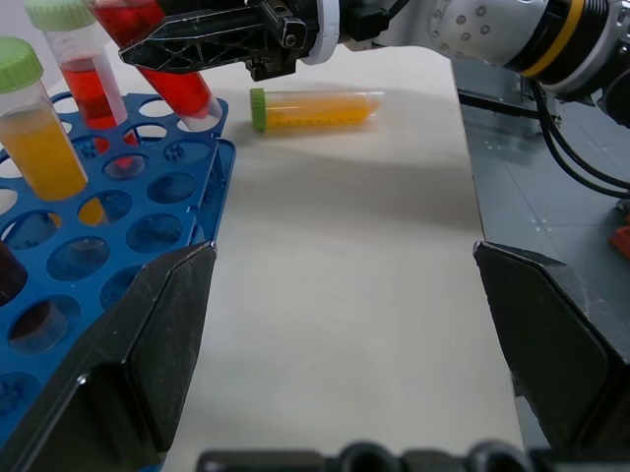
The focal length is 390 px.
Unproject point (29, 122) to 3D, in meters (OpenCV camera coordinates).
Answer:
(-0.131, -0.052, 0.176)

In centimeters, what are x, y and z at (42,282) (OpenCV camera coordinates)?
(-12.1, 2.1, 17.1)

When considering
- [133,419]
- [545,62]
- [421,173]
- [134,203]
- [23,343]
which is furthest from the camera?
[421,173]

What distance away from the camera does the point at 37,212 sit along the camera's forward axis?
0.665ft

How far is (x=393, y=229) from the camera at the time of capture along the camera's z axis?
0.26 m

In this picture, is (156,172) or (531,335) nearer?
(531,335)

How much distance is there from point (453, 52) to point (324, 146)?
0.12 meters

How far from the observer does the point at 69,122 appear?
25.7cm

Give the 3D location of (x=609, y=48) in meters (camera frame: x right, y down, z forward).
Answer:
(0.177, -0.113, 0.231)

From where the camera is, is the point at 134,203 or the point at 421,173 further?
the point at 421,173

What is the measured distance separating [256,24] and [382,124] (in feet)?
0.60

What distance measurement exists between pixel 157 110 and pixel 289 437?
0.803ft

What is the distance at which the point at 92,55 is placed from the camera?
22.1 cm

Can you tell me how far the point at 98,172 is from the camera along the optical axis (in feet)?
0.73

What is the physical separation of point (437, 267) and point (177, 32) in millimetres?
193

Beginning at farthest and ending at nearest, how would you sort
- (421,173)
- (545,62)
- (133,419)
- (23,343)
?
1. (421,173)
2. (545,62)
3. (23,343)
4. (133,419)

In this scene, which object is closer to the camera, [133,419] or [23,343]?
[133,419]

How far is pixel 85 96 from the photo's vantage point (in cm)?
23.7

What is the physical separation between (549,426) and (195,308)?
0.07 meters

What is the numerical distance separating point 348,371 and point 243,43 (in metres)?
0.18

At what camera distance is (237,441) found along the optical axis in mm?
172

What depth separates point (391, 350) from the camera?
0.667ft

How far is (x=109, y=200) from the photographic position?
215 mm
